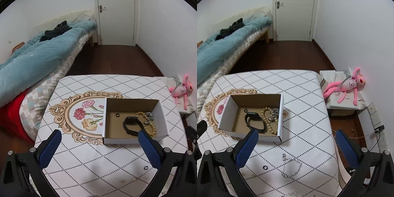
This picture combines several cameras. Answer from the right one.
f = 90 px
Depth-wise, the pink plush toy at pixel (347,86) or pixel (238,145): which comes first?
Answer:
pixel (238,145)
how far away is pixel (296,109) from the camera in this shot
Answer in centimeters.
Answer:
31.2
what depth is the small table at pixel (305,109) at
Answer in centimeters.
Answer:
31.2
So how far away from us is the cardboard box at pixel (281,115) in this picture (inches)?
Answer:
8.6
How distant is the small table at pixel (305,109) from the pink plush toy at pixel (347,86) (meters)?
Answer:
0.555
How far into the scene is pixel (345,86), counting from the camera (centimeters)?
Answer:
69.1
